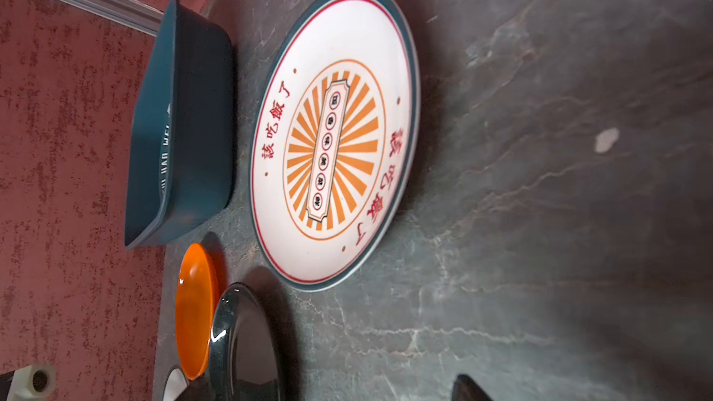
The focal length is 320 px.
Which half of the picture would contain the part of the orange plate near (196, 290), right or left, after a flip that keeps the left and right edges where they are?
left

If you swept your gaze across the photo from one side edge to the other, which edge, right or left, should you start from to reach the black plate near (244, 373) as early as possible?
left

